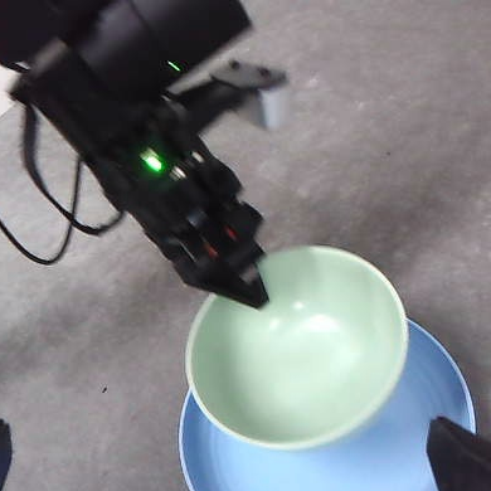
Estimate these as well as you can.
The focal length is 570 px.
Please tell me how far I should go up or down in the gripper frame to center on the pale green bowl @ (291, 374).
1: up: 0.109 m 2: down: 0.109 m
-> 2: down: 0.109 m
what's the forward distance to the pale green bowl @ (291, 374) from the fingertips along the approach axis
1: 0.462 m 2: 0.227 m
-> 2: 0.227 m
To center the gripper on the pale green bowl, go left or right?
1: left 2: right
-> 2: right
